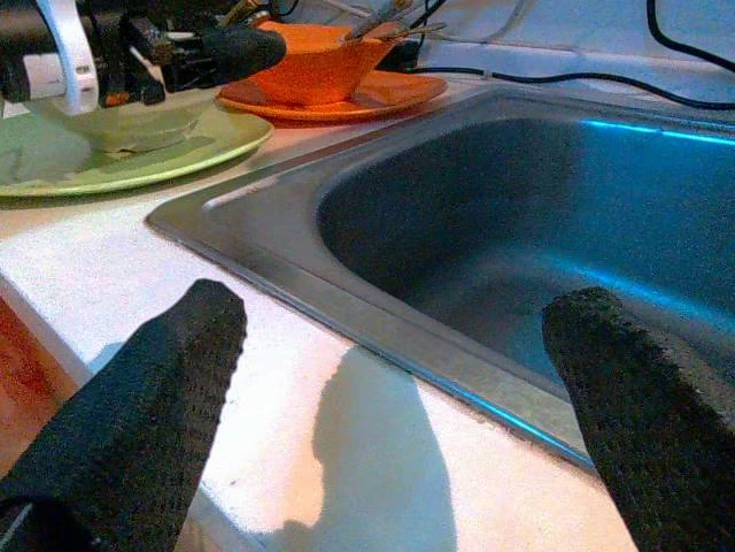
[INFO] proximity winner pixel column 540, row 113 vs pixel column 109, row 53: Pixel column 109, row 53.
[INFO] pixel column 642, row 347 depth: 7.1 centimetres.
[INFO] dist pixel column 202, row 432 to pixel column 642, row 336: 7.4 centimetres.
